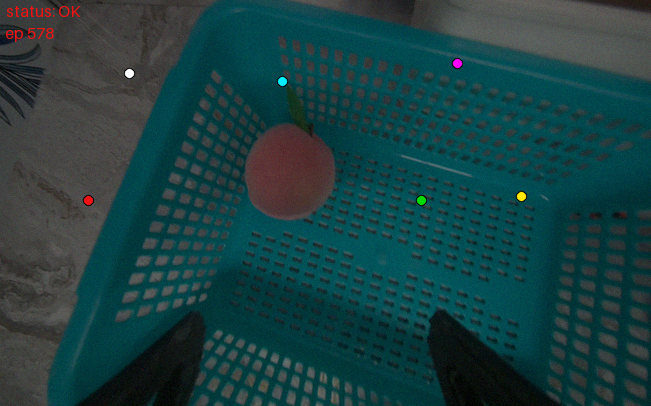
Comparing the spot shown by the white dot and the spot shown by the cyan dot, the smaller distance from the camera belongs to the spot shown by the cyan dot.
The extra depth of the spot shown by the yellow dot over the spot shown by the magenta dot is 0.08 meters.
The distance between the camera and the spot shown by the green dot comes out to 0.23 meters.
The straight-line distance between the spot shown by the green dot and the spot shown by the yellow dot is 0.09 meters.
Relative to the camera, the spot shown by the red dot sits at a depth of 0.24 meters.
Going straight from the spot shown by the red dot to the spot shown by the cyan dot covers 0.24 meters.
